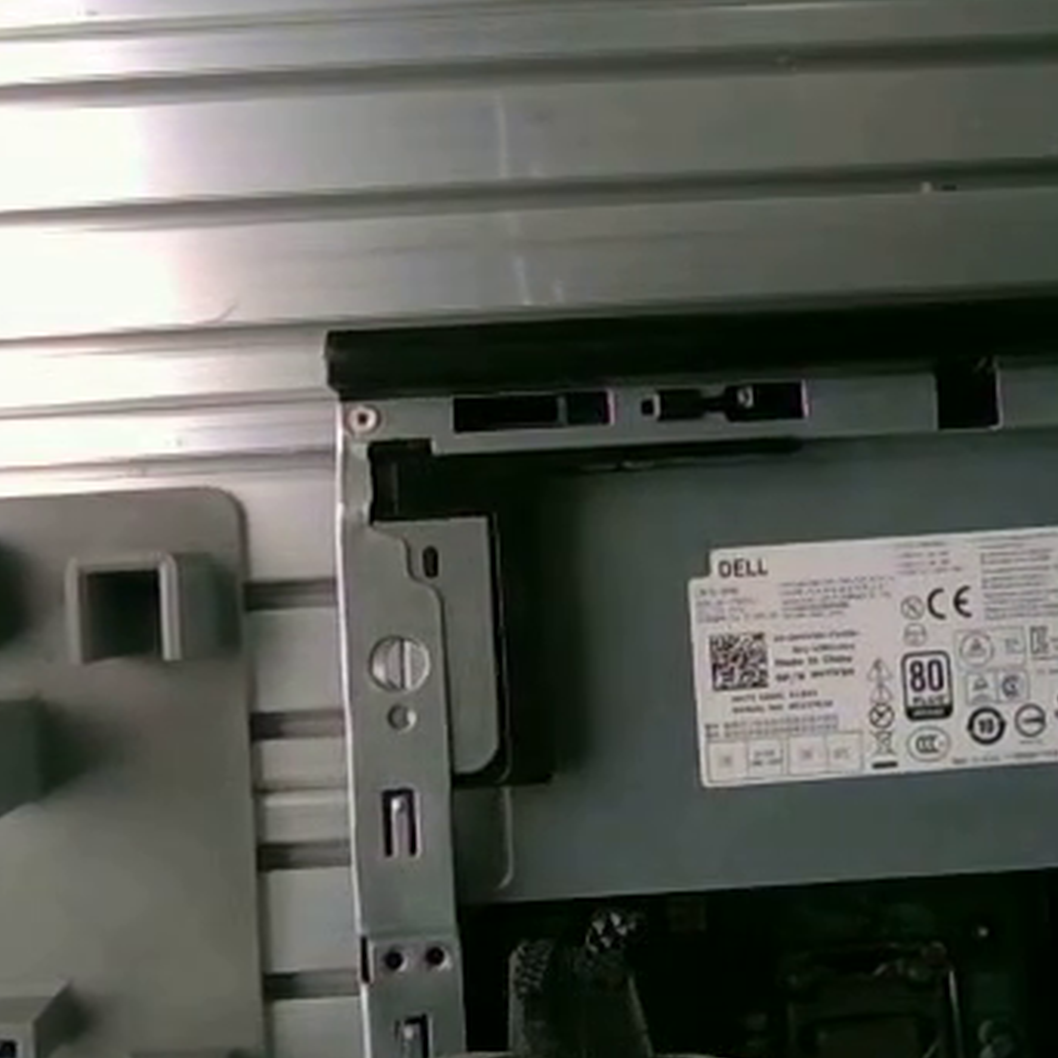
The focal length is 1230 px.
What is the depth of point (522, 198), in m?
0.379
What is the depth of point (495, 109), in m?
0.380
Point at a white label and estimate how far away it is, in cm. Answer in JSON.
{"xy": [899, 652], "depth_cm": 22.0}
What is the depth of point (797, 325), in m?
0.210
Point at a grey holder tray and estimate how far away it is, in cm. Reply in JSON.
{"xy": [177, 843], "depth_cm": 36.7}
